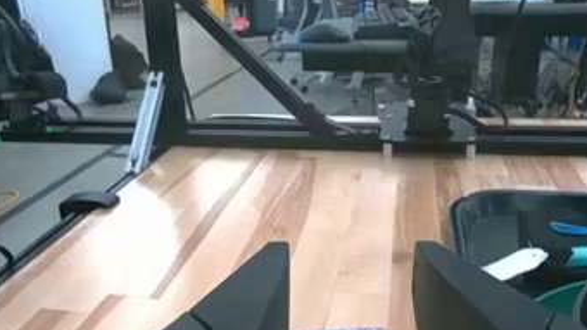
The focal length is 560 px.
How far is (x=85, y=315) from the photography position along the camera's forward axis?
1.373 ft

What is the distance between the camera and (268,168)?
719 millimetres

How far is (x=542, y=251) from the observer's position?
1.459ft

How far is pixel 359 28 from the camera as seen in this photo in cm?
138.4

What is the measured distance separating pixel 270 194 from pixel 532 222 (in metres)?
0.275

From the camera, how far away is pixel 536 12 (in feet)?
3.881

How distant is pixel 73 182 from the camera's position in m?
2.996

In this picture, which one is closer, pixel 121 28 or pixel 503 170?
pixel 503 170

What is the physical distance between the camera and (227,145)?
811mm

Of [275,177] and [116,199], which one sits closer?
[116,199]

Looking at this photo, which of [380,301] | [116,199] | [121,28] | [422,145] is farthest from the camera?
[121,28]

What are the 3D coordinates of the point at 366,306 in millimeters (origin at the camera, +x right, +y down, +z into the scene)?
(55, 106, 420)

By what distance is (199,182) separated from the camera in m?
0.680

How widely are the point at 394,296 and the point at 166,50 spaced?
1.638 ft

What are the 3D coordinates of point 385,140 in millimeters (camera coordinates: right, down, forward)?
(124, -32, 754)

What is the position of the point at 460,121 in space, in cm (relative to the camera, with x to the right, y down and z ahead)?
(22.3, -5.8, 75.3)

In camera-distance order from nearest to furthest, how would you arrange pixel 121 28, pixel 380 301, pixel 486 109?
pixel 380 301
pixel 486 109
pixel 121 28

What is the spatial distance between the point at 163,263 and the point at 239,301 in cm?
43.6

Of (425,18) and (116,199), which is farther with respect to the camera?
(425,18)

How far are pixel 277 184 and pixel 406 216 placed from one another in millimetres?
166

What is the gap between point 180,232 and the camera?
1.811 feet

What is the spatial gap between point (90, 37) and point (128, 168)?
399.9 cm

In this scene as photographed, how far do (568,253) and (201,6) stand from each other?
53.6cm
